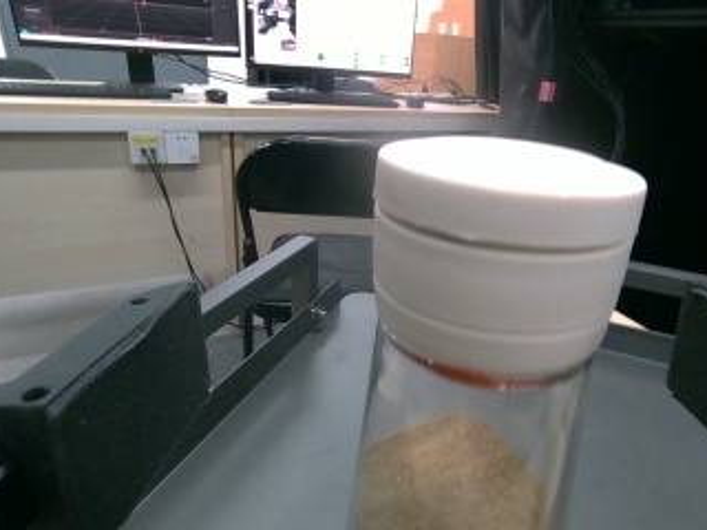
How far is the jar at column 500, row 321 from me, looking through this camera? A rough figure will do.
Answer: It's about 10 centimeters away.
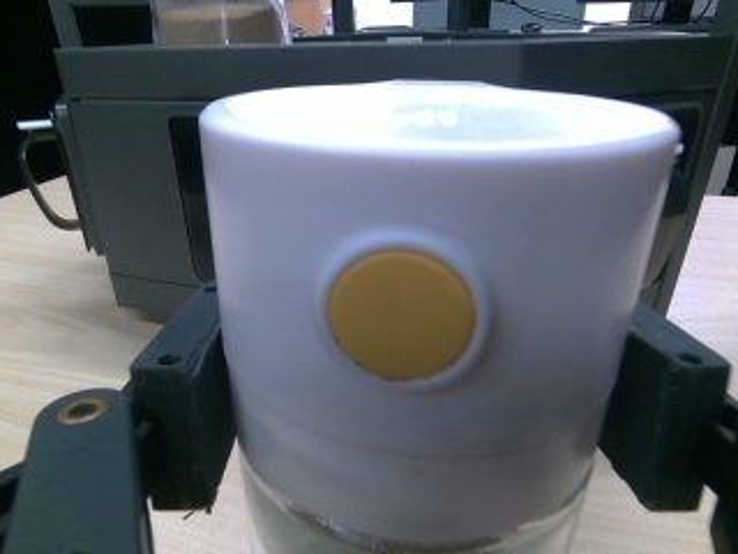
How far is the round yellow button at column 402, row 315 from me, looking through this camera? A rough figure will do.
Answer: It's about 6 centimeters away.
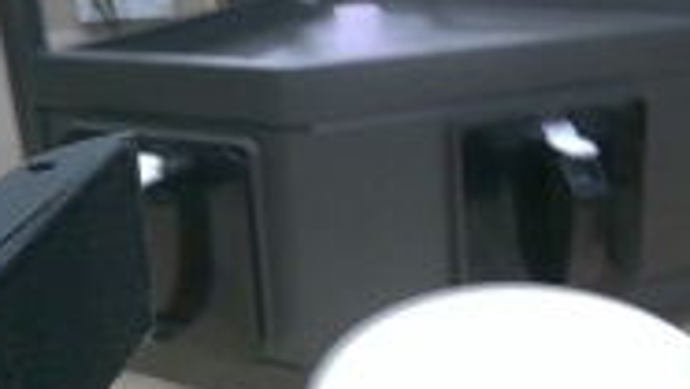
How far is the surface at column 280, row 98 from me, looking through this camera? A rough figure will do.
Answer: It's about 26 centimeters away.
